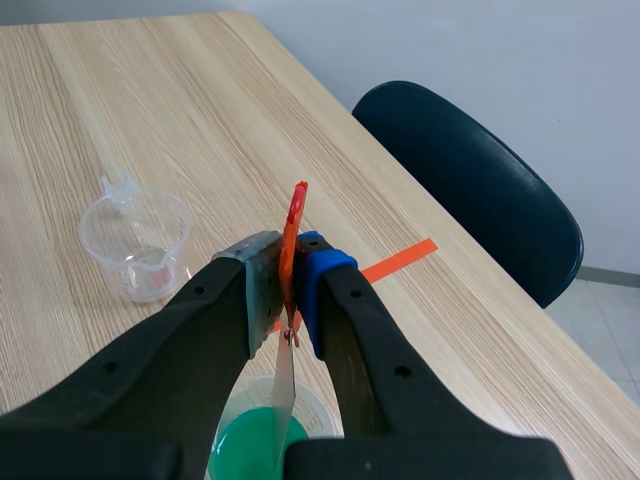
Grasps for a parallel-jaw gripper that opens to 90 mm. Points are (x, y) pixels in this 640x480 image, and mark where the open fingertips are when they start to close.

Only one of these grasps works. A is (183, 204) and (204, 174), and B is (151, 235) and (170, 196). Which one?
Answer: B

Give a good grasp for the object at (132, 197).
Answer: [[167, 239], [205, 253]]

